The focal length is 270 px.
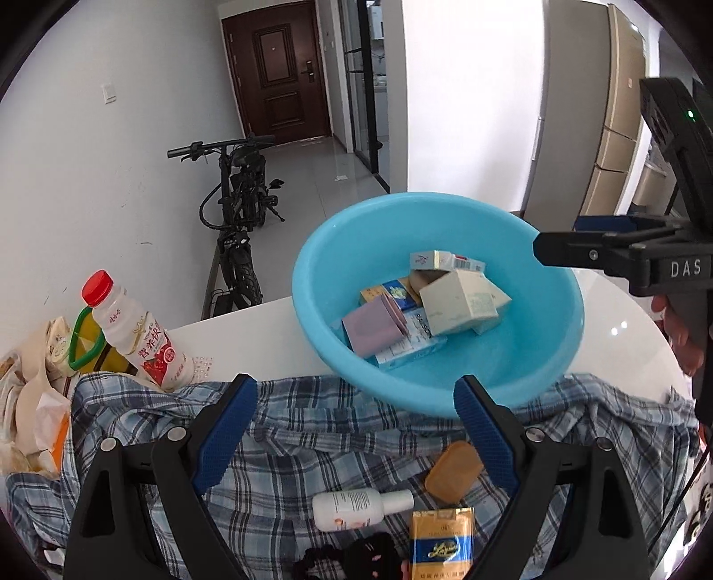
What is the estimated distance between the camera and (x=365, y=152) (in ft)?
7.988

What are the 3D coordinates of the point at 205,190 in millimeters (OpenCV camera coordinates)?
(-1068, -790, 1610)

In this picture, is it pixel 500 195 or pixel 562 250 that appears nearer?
pixel 562 250

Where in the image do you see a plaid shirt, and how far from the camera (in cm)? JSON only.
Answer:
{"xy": [312, 437], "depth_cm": 24.9}

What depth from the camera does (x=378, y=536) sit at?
178 mm

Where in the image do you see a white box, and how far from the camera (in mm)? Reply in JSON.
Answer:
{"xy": [459, 304], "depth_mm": 263}

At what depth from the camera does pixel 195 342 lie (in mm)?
362

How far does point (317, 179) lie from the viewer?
241.4 centimetres

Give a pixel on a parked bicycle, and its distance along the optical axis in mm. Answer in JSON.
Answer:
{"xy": [236, 214], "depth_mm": 1204}

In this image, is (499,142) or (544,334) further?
(499,142)

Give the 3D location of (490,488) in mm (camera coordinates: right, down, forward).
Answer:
(137, 190, 207)

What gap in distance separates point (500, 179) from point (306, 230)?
1367 millimetres

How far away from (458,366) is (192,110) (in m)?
2.200

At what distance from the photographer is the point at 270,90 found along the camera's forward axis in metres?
2.700

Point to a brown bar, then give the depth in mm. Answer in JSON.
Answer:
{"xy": [452, 473], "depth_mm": 204}

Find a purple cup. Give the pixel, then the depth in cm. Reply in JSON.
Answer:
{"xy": [374, 328], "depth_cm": 29.3}

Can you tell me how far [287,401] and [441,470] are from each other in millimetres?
178

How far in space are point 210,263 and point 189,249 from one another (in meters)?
0.298

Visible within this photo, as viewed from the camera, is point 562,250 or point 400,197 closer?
point 562,250

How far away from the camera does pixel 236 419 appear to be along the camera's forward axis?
8.7cm

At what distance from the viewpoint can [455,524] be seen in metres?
0.163

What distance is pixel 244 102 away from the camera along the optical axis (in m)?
2.729

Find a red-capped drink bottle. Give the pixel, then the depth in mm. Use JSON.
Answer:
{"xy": [134, 330], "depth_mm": 222}
